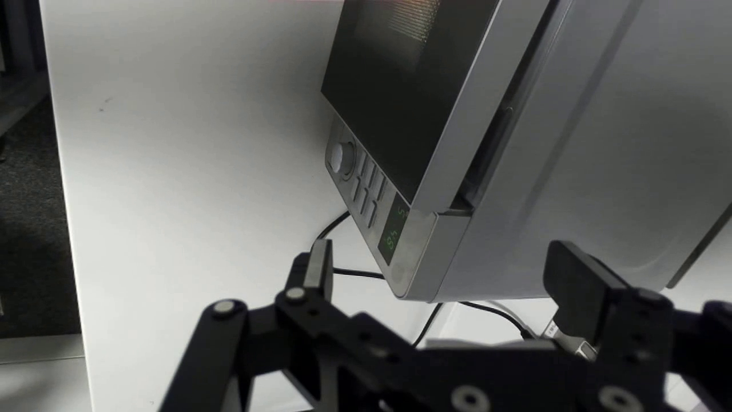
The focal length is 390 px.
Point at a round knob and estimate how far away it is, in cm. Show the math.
Position in the image: (344, 152)
Edge pixels: (340, 173), (344, 142)
Apparent size = √((344 − 340)² + (173 − 142)²) = 31 px
Actual size ≈ 3.0 cm
Distance = focal length × actual size / apparent size = 390 × 3.0 / 31 = 37.7 cm
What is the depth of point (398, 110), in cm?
26.3
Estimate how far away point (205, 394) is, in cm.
7.8
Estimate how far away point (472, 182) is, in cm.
24.9
